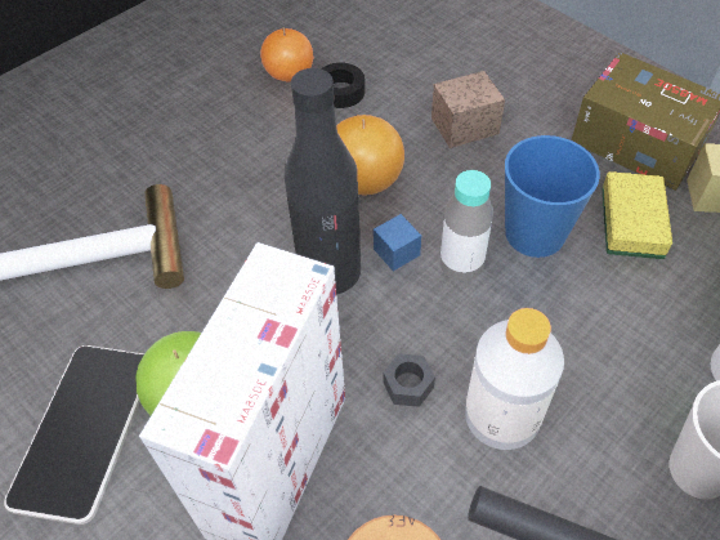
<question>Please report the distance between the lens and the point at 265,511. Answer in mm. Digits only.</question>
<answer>515</answer>
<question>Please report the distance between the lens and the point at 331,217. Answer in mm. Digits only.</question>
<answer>622</answer>
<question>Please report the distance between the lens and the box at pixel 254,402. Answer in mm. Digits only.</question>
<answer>438</answer>
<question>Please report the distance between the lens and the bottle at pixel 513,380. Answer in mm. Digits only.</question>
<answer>538</answer>
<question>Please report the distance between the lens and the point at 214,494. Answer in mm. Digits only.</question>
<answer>470</answer>
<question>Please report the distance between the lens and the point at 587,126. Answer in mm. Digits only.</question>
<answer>794</answer>
